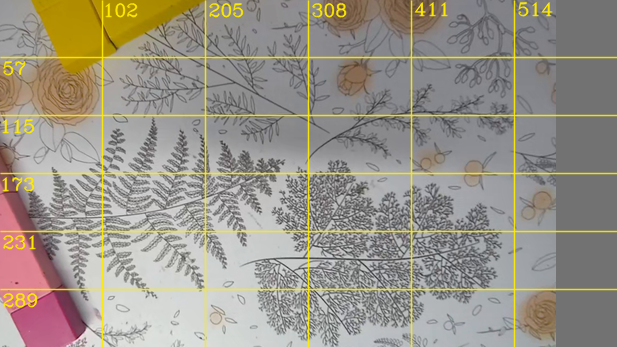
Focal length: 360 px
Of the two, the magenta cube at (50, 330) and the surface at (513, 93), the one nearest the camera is the magenta cube at (50, 330).
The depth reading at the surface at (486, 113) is 255 millimetres.
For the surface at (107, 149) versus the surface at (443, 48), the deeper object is the surface at (443, 48).
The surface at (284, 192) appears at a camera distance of 229 millimetres.
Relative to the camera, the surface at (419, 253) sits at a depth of 244 millimetres.
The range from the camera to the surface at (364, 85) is 240 millimetres.
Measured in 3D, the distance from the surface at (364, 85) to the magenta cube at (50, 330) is 233 millimetres.
